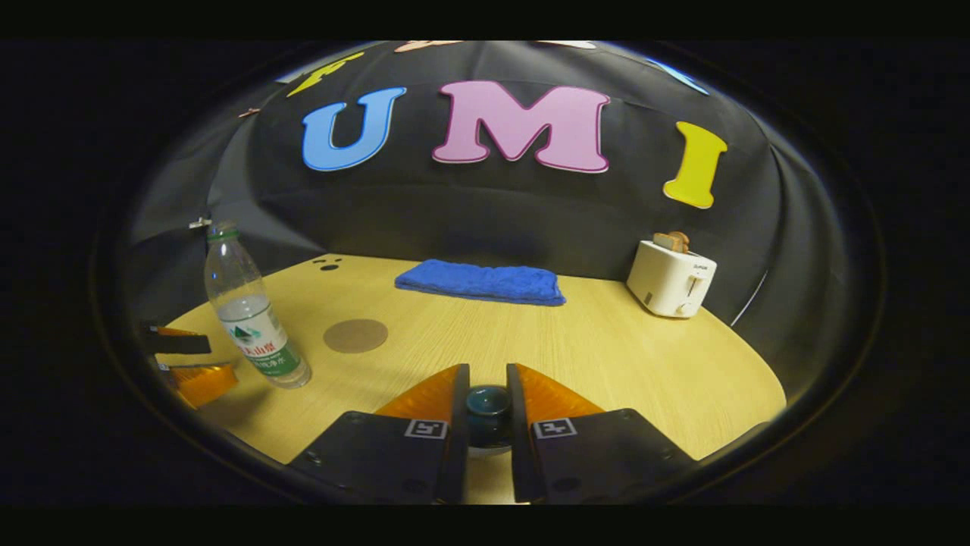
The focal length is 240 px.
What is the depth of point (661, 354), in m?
0.318
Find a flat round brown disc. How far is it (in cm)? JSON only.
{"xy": [356, 335], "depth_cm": 32.8}
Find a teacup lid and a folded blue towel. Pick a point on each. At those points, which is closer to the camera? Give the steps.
Teacup lid: at (487, 405), depth ~ 10.5 cm
Folded blue towel: at (481, 281), depth ~ 54.6 cm
Compare the depths: 10.5 < 54.6
Closer: teacup lid
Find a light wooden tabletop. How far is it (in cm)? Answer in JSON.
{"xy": [607, 341], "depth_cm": 36.7}
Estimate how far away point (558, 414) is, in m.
0.082
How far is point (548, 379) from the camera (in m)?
0.118
